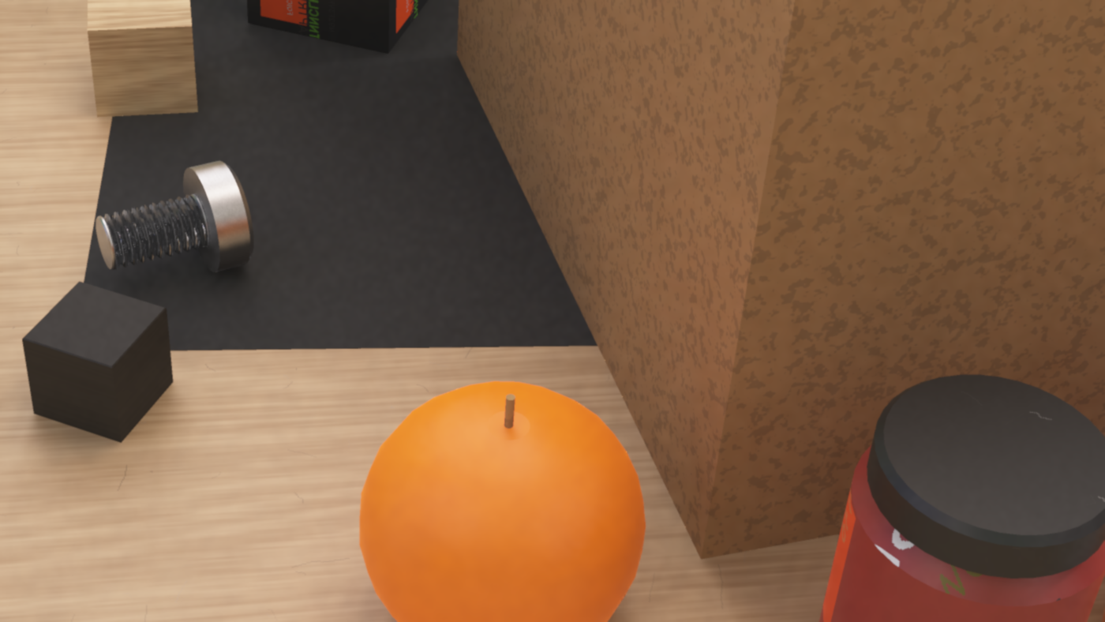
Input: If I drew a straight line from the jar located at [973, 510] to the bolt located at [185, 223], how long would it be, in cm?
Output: ~30.8 cm.
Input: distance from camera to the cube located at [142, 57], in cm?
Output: ~70.5 cm.
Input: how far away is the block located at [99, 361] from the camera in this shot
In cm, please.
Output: ~55.7 cm.
